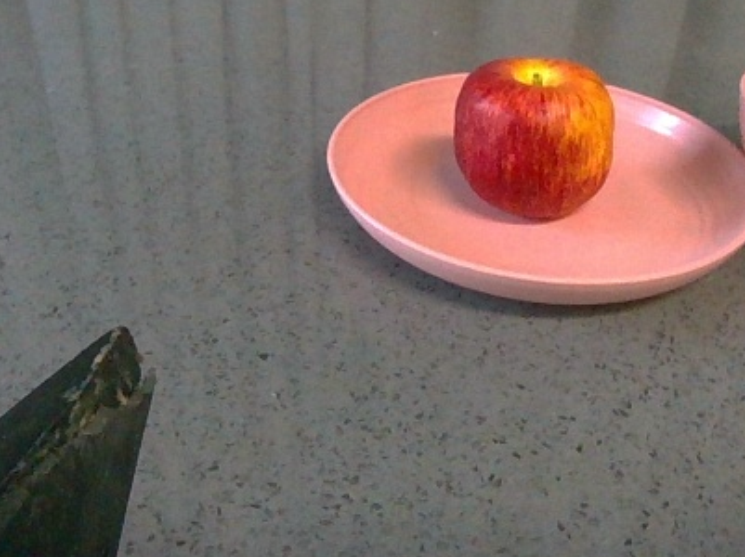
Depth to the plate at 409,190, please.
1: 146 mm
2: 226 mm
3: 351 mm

3

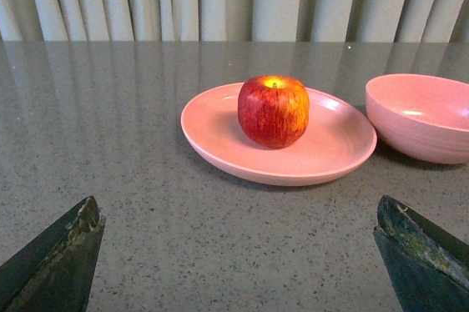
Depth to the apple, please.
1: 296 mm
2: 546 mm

1

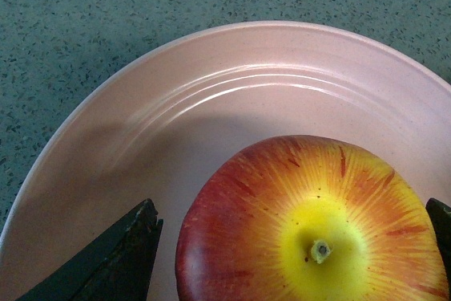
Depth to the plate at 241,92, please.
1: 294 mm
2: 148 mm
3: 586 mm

2

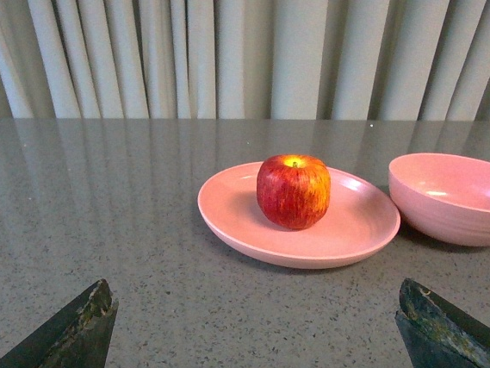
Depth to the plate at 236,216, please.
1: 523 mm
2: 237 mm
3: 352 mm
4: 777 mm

3

